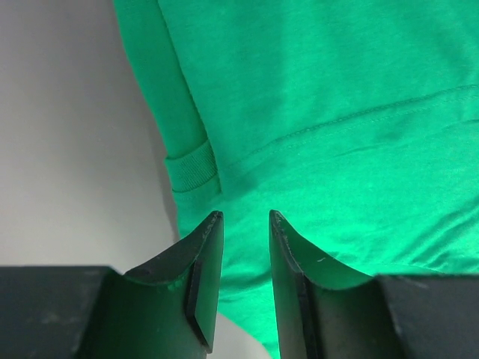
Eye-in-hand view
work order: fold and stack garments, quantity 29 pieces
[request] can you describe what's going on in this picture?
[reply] a piece of green fabric with folds and stitched edges, probably a garment, is lying on a plain pale grey surface. two dark gripper fingers reach in from the bottom of the view, over the cloth.
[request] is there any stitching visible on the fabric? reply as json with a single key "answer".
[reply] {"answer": "yes"}
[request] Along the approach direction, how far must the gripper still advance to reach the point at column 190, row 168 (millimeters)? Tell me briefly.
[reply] Around 22 millimeters forward.
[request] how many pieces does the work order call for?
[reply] 29 pieces
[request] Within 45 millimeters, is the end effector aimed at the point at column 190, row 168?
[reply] yes
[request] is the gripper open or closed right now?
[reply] it's open, with a gap between the two fingers.
